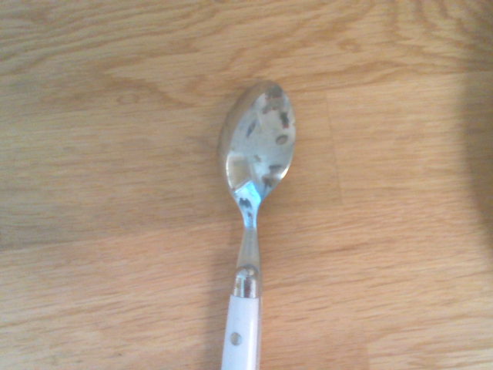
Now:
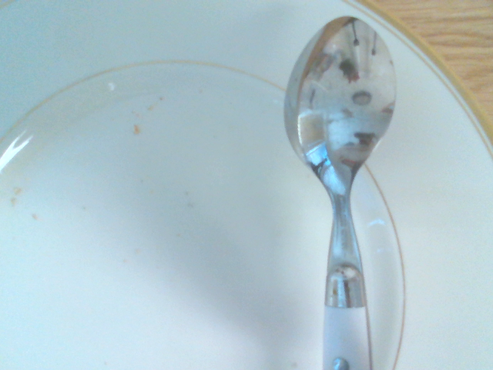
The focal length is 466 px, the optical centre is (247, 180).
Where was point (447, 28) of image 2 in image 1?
out of view
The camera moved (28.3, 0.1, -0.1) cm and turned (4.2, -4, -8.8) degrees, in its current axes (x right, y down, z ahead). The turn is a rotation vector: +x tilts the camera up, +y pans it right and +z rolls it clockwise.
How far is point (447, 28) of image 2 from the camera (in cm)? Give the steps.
Match in image 1: out of view, so can't triangulate
Estimated depth ~ 18.4 cm
